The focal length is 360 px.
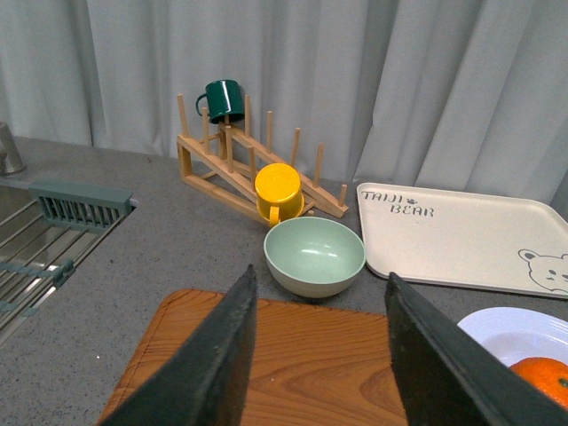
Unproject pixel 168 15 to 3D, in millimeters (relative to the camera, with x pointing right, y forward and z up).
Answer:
(-218, 662, 383)

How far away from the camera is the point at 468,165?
27.52 inches

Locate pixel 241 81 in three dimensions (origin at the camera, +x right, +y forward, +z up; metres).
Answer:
(-0.083, 0.702, 0.273)

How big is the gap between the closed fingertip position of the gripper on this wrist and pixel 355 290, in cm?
41.4

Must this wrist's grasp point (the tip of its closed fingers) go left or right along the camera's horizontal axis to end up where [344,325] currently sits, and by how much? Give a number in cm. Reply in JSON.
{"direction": "right", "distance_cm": 6.4}

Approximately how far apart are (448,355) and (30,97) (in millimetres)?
992

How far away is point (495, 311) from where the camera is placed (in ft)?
1.443

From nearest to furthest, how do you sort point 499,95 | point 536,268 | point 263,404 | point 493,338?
point 263,404, point 493,338, point 536,268, point 499,95

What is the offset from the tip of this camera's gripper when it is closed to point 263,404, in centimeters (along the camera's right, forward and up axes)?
(-3.0, 24.4, -16.4)

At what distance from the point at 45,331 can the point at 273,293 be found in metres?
0.277

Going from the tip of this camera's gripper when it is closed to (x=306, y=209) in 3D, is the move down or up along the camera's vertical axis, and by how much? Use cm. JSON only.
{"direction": "up", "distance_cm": 3.4}

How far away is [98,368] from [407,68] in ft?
2.091

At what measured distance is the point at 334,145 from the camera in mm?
718

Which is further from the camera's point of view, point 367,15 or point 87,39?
point 87,39

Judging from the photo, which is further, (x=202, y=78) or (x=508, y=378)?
(x=202, y=78)

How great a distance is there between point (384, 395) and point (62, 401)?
1.054ft

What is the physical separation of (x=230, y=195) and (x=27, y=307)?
0.351 m

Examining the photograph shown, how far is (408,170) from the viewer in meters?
0.741

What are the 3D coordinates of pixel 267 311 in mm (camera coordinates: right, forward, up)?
(-20, 441, -115)

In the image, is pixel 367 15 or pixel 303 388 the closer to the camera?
pixel 303 388

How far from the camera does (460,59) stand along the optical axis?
0.613 metres

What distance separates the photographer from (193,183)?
704 mm

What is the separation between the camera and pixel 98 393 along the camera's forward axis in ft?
1.159

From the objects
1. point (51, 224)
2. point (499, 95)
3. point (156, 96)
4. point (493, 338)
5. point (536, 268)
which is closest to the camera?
point (493, 338)

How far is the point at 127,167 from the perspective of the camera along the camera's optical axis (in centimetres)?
77.3

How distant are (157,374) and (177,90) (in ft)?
2.502

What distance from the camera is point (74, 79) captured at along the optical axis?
2.486 ft
